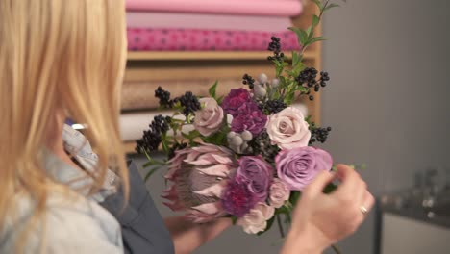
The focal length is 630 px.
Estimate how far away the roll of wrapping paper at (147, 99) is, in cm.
160.4
